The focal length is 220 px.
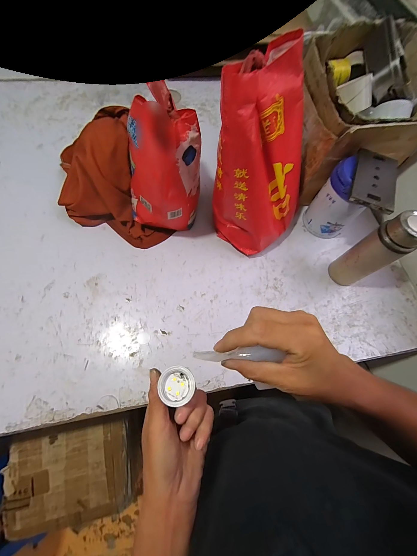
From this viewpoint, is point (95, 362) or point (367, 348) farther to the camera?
point (367, 348)

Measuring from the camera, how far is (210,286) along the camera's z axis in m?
0.599

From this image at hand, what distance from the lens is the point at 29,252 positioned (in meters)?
0.610

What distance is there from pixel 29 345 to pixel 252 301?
1.817ft

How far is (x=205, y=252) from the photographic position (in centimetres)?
64.0

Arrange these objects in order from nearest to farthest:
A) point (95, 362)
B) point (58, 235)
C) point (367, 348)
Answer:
point (95, 362), point (367, 348), point (58, 235)

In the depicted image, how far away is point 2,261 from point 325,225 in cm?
90.5

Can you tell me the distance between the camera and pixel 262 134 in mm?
450

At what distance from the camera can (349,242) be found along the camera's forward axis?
26.92 inches

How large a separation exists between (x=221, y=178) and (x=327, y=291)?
16.59 inches

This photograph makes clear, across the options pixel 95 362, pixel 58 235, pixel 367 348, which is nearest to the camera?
pixel 95 362

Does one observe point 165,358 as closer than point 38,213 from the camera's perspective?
Yes

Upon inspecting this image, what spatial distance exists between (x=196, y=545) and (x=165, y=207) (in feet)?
1.789

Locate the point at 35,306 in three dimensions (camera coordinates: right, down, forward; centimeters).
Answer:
(-44.0, 7.3, 55.2)

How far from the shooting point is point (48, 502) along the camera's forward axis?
0.569 metres

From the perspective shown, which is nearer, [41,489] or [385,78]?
[385,78]

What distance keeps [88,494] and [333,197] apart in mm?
1015

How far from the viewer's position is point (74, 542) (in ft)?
3.090

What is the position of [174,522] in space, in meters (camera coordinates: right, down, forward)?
(-0.031, 0.224, 0.199)

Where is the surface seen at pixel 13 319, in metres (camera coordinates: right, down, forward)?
(-0.477, 0.102, 0.533)

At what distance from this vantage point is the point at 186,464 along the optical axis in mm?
217

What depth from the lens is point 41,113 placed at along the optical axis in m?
0.833

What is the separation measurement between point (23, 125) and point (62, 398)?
0.951 meters
